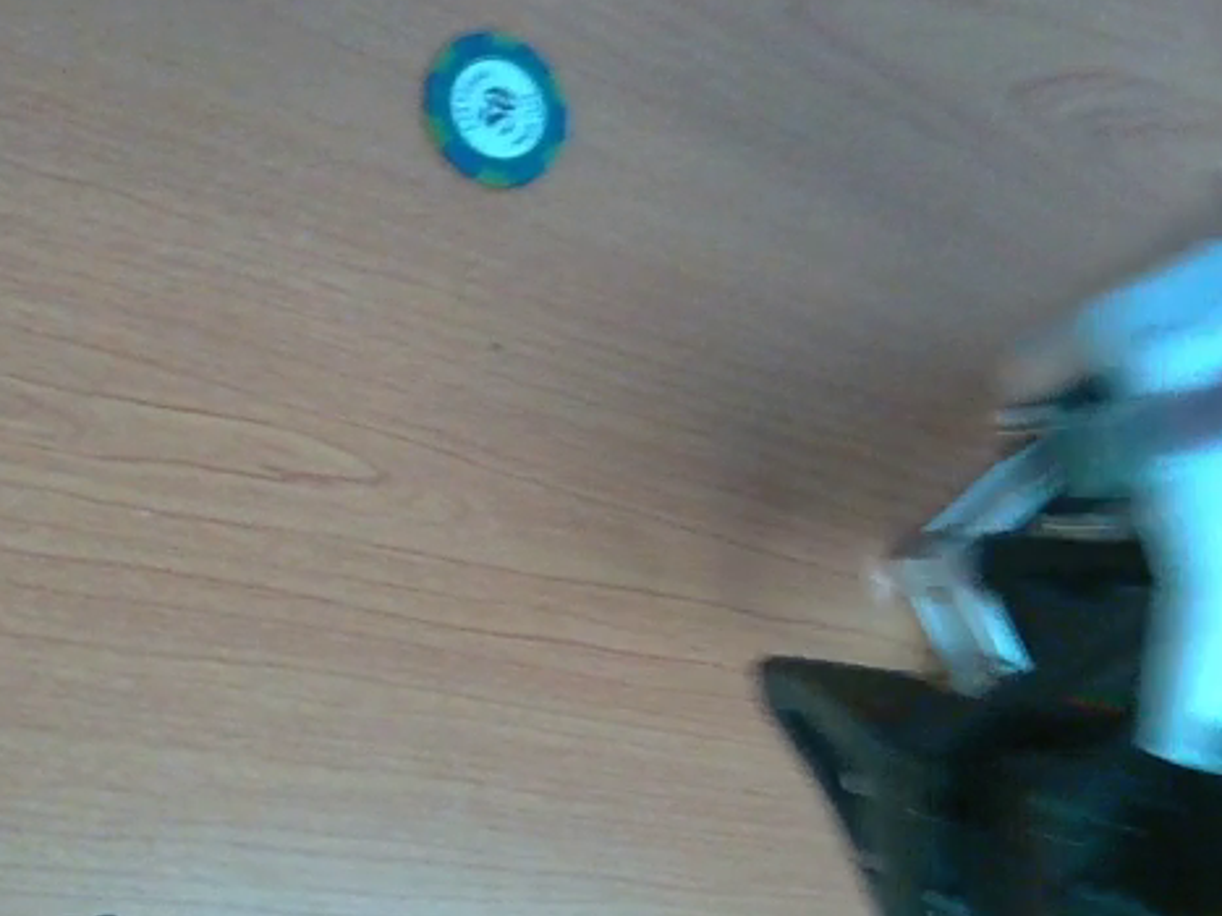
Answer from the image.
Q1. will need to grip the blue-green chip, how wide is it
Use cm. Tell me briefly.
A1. About 4.0 cm, judging by the image.

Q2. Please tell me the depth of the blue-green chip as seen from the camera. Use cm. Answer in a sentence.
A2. It's roughly 27.3 cm from the lens.

